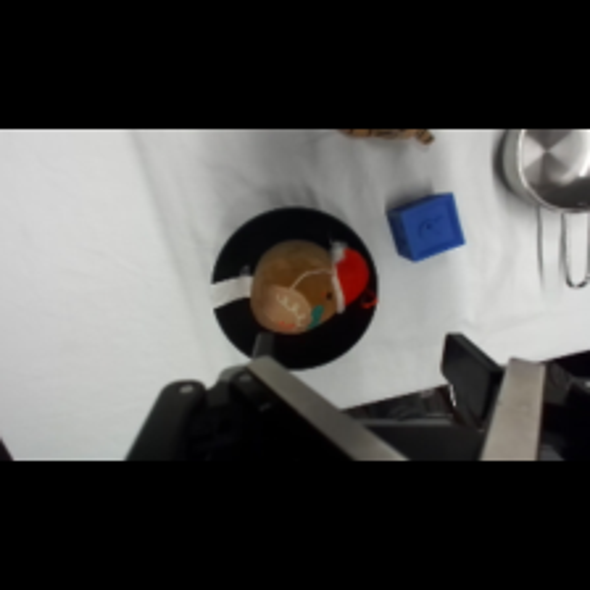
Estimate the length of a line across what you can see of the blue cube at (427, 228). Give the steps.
True span: about 5.5 cm
Opposite edges: (419, 203), (436, 253)
Span in the image = sqrt((436 - 419)^2 + (253 - 203)^2) = 53 px
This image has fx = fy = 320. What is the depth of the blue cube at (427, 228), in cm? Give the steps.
Distance from the camera = focal length * true span / span in the image = 320 * 5.5 / 53 = 33.2 cm
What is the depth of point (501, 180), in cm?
36.0
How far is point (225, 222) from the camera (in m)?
0.37
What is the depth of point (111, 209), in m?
0.36
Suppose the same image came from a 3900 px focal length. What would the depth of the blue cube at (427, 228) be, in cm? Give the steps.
Distance from the camera = focal length * true span / span in the image = 3900 * 5.5 / 53 = 404.7 cm
